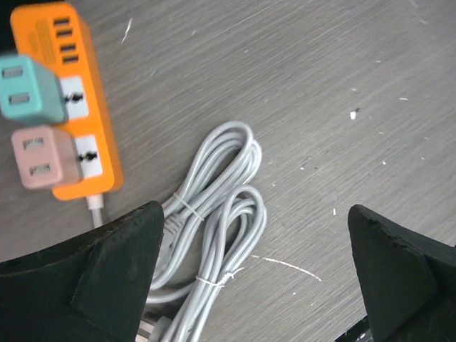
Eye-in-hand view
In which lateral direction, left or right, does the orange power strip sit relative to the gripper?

left

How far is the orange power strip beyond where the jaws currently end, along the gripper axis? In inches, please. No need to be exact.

6 in

